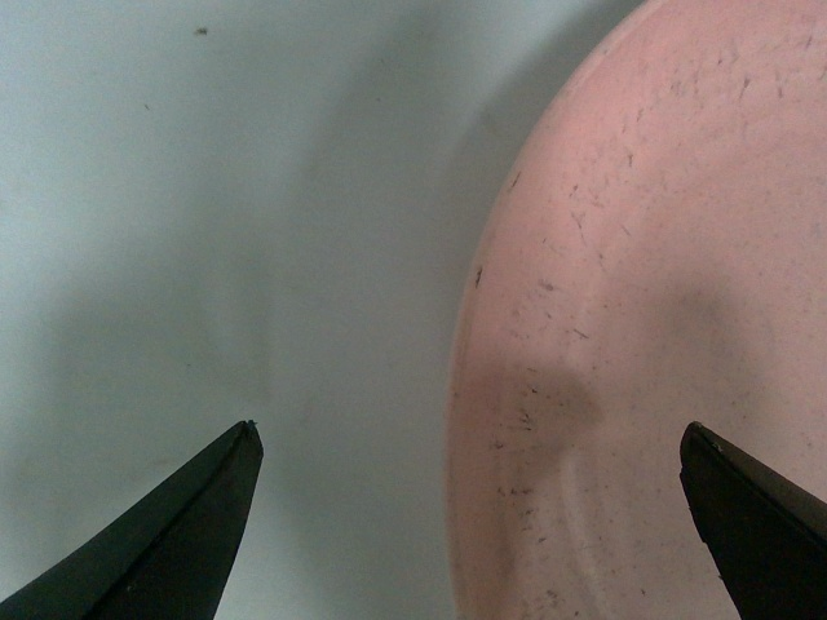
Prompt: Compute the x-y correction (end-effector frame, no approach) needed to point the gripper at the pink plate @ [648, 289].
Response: right: 46 mm and up: 15 mm

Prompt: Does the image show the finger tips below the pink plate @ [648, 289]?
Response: yes

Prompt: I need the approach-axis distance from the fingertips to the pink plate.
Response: 30 mm

